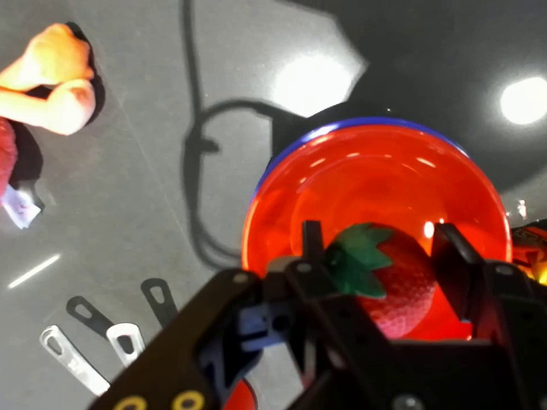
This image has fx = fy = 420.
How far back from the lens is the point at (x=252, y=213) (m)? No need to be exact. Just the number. 0.22
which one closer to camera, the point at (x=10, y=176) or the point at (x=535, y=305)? point at (x=535, y=305)
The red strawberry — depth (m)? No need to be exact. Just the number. 0.15
